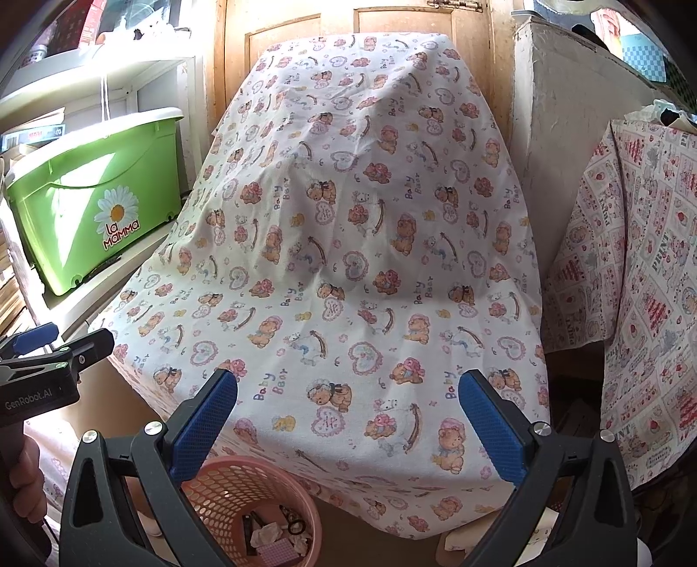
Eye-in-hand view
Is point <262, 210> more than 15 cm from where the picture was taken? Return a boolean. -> True
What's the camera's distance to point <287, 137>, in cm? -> Around 31.5 cm.
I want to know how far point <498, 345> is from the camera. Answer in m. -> Around 0.255 m.
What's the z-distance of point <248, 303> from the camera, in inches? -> Around 12.5 in.
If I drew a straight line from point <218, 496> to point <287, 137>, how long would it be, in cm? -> Around 61.1 cm.
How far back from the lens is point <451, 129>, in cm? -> Around 31.6 cm.
